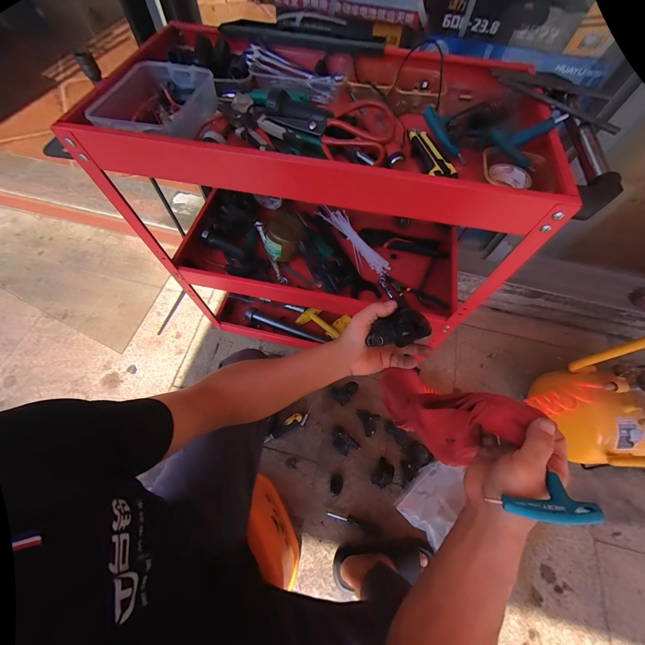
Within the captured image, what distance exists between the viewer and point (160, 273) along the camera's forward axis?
102.9 centimetres

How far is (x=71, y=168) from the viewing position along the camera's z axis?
104.9 cm

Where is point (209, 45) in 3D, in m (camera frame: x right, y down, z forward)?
(-0.203, -0.496, 0.488)

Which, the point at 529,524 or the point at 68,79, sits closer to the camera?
the point at 529,524

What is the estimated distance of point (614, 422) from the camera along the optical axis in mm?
623

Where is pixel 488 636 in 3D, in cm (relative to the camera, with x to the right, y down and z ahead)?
(14.6, 27.5, 23.9)

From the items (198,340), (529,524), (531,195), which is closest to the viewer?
(529,524)

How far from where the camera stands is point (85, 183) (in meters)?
1.039

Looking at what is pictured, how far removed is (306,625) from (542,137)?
29.89 inches

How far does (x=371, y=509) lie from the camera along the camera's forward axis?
2.491 feet

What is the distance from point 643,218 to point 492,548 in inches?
41.10

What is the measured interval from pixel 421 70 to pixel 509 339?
0.905 metres

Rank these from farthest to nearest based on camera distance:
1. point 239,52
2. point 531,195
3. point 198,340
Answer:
1. point 198,340
2. point 239,52
3. point 531,195

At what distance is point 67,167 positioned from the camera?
104.1 centimetres

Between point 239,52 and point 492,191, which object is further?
point 239,52

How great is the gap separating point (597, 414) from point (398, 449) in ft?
1.612

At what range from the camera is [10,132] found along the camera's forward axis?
109.6 cm

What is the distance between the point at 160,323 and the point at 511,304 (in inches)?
50.27

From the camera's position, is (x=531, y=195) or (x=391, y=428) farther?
(x=391, y=428)

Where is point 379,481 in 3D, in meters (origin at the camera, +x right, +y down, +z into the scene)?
(0.162, 0.452, 0.777)

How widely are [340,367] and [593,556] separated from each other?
93.6 cm

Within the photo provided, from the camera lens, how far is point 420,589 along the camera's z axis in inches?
11.11

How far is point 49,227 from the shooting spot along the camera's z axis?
1081 millimetres
